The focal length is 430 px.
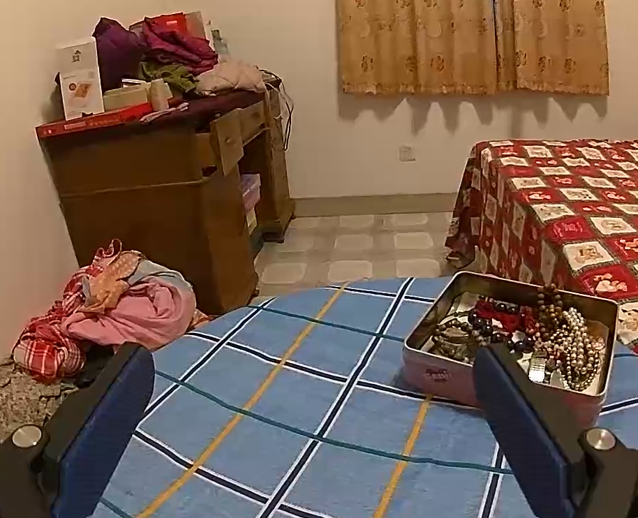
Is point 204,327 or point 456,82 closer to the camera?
point 204,327

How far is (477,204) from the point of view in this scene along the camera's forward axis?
1.353 m

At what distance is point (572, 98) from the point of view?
1.946 meters

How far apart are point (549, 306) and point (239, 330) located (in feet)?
1.160

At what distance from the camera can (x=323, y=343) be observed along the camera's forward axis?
0.472 m

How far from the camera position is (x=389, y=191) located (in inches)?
93.26

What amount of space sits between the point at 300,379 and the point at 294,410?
0.043 m

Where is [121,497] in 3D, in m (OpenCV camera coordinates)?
(-0.160, 0.199, 0.288)

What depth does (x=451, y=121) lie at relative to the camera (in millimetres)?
2135

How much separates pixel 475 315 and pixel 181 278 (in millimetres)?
1072

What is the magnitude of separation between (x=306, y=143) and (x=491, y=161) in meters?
1.314

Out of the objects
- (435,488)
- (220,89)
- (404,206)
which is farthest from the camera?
(404,206)

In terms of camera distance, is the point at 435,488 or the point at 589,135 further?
the point at 589,135

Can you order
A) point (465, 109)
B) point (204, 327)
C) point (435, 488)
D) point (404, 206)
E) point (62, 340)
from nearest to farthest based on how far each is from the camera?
point (435, 488) → point (204, 327) → point (62, 340) → point (465, 109) → point (404, 206)

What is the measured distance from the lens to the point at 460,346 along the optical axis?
1.381ft

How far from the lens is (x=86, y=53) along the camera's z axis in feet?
3.620

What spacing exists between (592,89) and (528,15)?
1.790ft

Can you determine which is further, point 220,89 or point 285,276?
point 285,276

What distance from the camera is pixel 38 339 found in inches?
41.70

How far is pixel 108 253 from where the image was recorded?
1239mm

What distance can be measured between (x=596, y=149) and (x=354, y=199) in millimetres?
1427

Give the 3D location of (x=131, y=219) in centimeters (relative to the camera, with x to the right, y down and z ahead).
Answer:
(-60.4, -12.1, 129.1)

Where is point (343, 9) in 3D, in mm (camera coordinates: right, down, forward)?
(125, -1240, 1886)
